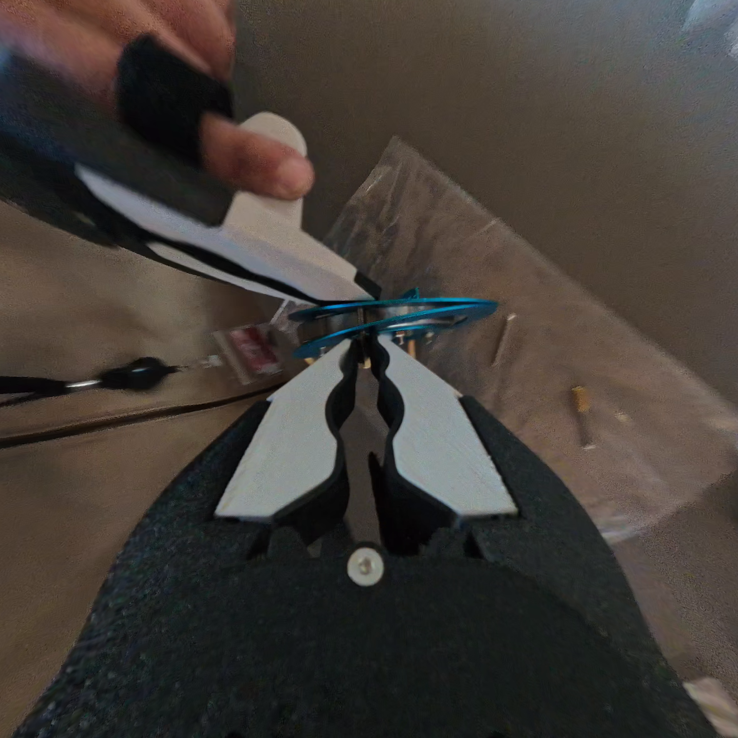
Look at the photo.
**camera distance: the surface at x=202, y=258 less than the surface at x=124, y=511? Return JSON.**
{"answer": true}

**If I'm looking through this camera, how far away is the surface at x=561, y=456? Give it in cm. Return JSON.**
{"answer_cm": 22.0}

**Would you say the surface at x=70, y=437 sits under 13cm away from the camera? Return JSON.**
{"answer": false}

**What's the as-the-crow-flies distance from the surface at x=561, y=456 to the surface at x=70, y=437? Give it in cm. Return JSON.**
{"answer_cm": 34.2}

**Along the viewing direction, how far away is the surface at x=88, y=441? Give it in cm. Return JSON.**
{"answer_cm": 22.0}

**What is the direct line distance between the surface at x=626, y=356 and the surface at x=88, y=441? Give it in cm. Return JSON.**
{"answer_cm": 37.1}

